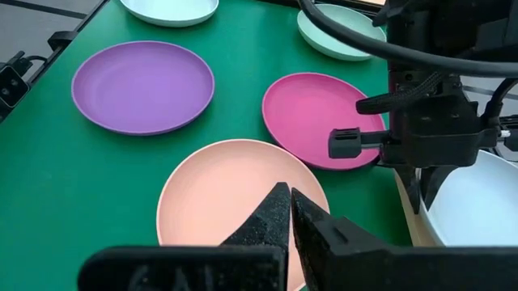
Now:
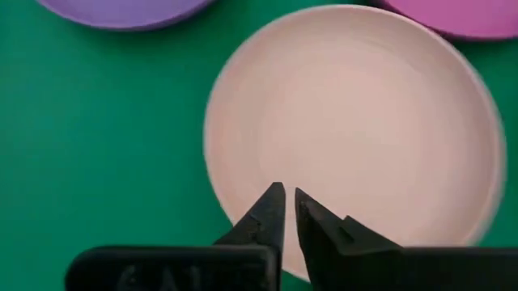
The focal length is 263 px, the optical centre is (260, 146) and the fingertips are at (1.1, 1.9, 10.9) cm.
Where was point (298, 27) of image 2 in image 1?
[227, 148]
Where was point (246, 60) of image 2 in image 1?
[194, 162]
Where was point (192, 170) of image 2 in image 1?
[145, 226]
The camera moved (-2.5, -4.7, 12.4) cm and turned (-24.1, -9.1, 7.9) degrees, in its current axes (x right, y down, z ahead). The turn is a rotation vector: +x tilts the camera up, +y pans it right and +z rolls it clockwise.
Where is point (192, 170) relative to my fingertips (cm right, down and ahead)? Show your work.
Match in image 1: (145, 226)
Lens distortion: small
Corrected for the turn = (145, 226) rotated by (24.1, 9.1, -7.9) degrees = (200, 123)
Parallax in y = 123 − 170 = -47 px
Pixels from centre = 123 − 146 = -23 px
Depth = (focal length × move down − pixels from centre × move ahead) / parallax = (263 × (-4.7) − (-23) × 12.4) / (-47) = (-1236.1 − (-285.2)) / (-47) = -950.9 / (-47) = 20.2 cm
Right of the camera = (x − centre x) × depth / focal length = (192 − 260) × 20.2 / 263 = -5.2 cm
Down from the camera = (y − centre y) × depth / focal length = (170 − 146) × 20.2 / 263 = 1.8 cm
Offset = (right, down, depth) − fingertips = (-5.2, 1.8, 20.2) − (1.1, 1.9, 10.9) = (-6.3, -0.1, 9.3) cm
Between the fingers? no
